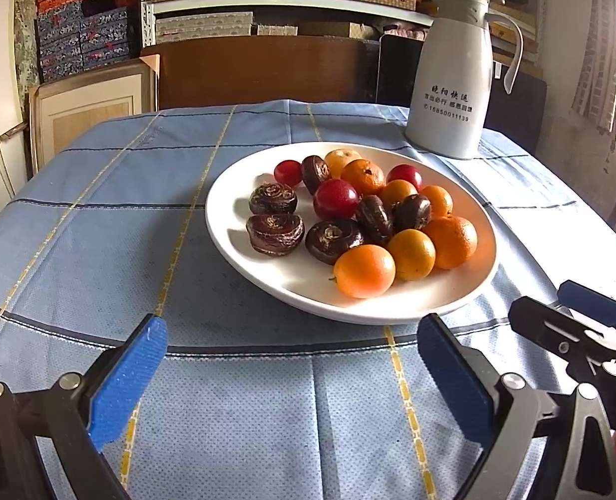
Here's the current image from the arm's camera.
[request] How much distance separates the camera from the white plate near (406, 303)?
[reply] 0.21 m
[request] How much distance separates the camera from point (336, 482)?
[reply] 0.12 m
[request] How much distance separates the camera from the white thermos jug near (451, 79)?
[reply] 0.39 m
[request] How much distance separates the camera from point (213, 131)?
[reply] 0.46 m
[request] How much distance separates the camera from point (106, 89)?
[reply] 0.88 m
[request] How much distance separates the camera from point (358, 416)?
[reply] 0.15 m
